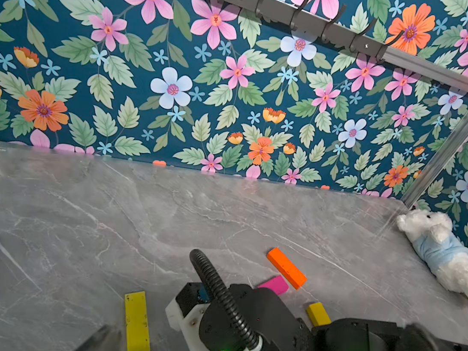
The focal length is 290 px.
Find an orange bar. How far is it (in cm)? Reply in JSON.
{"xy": [279, 260], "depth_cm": 59.3}
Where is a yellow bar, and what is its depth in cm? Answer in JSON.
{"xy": [136, 299], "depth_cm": 44.0}
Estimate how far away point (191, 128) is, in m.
0.690
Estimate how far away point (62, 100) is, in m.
0.592
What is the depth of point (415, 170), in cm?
94.7
